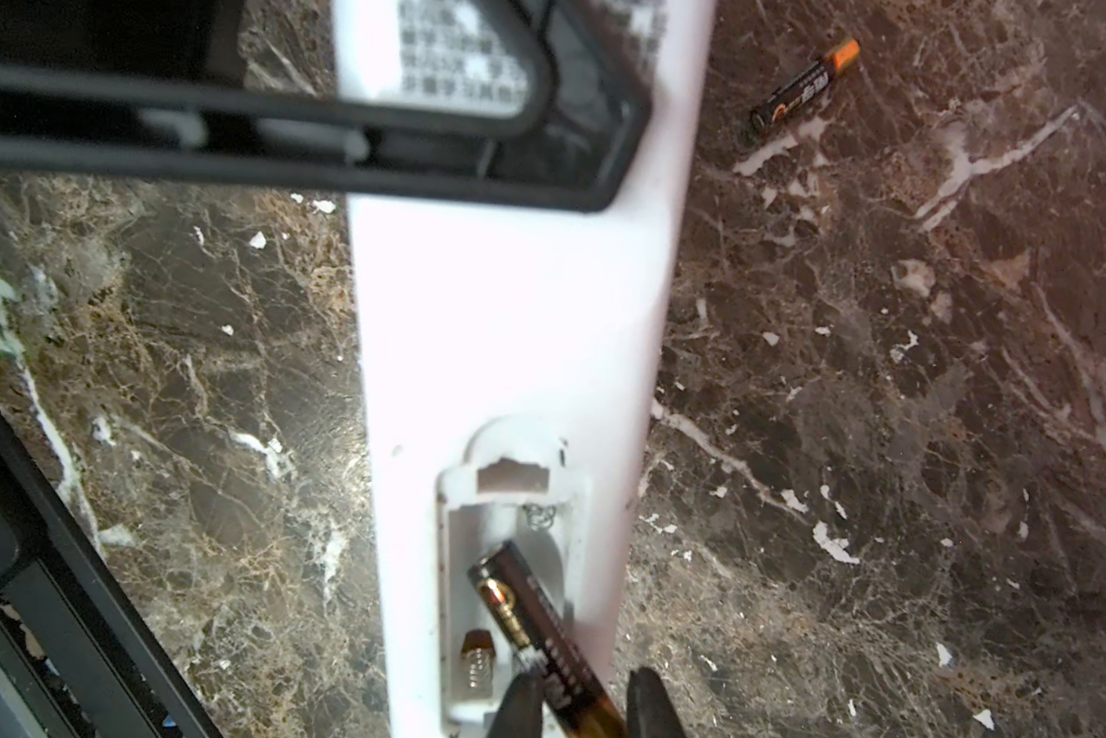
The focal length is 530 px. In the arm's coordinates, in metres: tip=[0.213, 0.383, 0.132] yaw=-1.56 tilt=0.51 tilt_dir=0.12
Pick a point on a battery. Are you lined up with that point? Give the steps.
Battery: at (543, 644)
Spot straight below the gripper: (575, 700)
Error right in the image: about -0.006 m
Error up in the image: about 0.010 m
Image right, in the arm's axes = (cos(yaw), sin(yaw)) = (cos(-1.56), sin(-1.56)) = (0.011, -1.000)
Image up, in the arm's axes = (-sin(yaw), cos(yaw)) = (1.000, 0.011)
Move = error right * image right + error up * image up = -0.006 * (0.011, -1.000) + 0.010 * (1.000, 0.011) = (0.010, 0.006) m
Goal = tip + move = (0.213, 0.383) + (0.010, 0.006) = (0.223, 0.389) m
Length of the move = sqrt(0.010^2 + 0.006^2) = 0.012 m
Lined up (within 0.02 m)? 0.012 < 0.02, so yes
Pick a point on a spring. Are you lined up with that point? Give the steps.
Spring: at (476, 667)
Spot straight below the gripper: (575, 700)
Error right in the image: about -0.023 m
Error up in the image: about -0.003 m
Image right, in the arm's axes = (cos(yaw), sin(yaw)) = (cos(-1.56), sin(-1.56)) = (0.011, -1.000)
Image up, in the arm's axes = (-sin(yaw), cos(yaw)) = (1.000, 0.011)
Move = error right * image right + error up * image up = -0.023 * (0.011, -1.000) + (-0.003) * (1.000, 0.011) = (-0.003, 0.023) m
Goal = tip + move = (0.213, 0.383) + (-0.003, 0.023) = (0.210, 0.406) m
Length of the move = sqrt((-0.003)^2 + 0.023^2) = 0.023 m
Lined up (within 0.02 m)? 0.023 >= 0.02, so no
